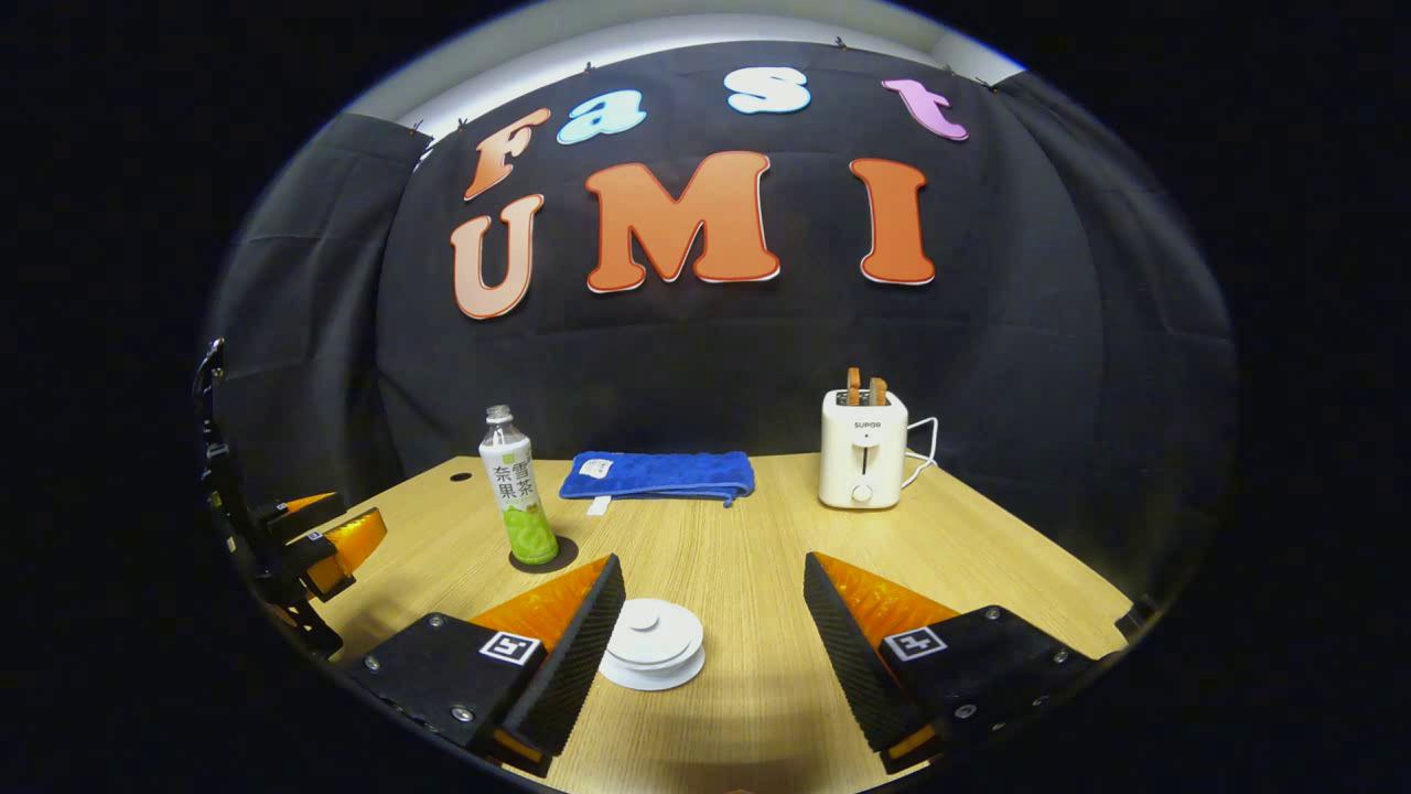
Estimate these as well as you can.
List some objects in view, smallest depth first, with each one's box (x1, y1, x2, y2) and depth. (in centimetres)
- plastic drink bottle: [480, 405, 559, 565]; 31.7 cm
- white toaster: [819, 389, 908, 509]; 44.8 cm
- orange letter: [850, 159, 935, 286]; 57.8 cm
- blue towel: [560, 451, 755, 507]; 58.6 cm
- orange letter: [585, 151, 779, 292]; 58.8 cm
- orange letter: [451, 194, 543, 320]; 65.6 cm

